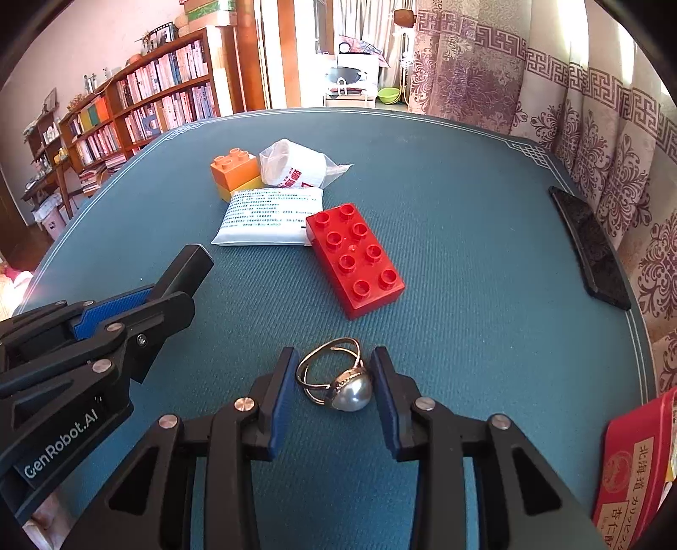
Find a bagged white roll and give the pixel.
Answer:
[296, 165]

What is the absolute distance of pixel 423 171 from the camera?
0.772 ft

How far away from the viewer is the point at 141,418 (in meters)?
0.11

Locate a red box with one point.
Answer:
(635, 470)

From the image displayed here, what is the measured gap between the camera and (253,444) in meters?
0.07

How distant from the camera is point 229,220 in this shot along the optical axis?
0.17m

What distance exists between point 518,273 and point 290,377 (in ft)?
0.56

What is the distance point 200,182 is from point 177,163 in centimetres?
10.4

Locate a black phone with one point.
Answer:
(590,250)

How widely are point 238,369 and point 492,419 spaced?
0.396 ft

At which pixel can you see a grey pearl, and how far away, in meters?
[339, 379], 0.104 meters

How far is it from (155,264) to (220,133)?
286 mm

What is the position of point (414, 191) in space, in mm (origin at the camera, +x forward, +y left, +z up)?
(214, -72, 87)

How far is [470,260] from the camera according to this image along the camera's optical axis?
16.6 centimetres

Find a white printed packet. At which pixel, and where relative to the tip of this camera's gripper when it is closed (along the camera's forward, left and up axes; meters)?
[271, 216], offset (0.041, 0.044, 0.087)

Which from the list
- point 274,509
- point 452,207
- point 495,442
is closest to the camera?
point 495,442

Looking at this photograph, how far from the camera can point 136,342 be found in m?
0.08

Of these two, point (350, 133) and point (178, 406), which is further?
point (350, 133)

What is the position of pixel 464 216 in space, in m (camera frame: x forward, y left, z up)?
(0.194, -0.110, 0.061)

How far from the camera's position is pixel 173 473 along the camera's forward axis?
0.05 metres

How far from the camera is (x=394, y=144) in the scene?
27.3 centimetres

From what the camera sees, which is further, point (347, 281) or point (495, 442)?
point (347, 281)

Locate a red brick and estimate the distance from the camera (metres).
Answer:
(353, 258), 0.134 metres
